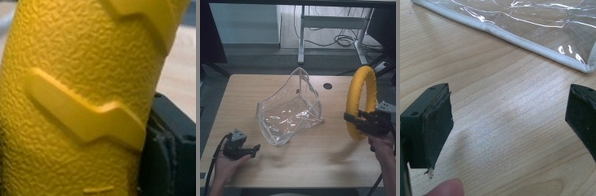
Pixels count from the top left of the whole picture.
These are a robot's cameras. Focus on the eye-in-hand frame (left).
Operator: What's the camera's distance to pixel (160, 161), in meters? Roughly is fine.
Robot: Approximately 0.08m.
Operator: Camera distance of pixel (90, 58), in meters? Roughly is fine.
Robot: The camera is 0.07m from pixel (90, 58).
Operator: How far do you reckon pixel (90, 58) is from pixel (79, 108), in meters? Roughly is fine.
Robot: I get 0.01m.
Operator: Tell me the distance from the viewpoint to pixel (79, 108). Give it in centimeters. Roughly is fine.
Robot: Somewhere near 7cm.
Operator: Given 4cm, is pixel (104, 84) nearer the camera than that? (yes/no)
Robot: no
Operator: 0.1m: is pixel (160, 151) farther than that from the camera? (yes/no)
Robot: no
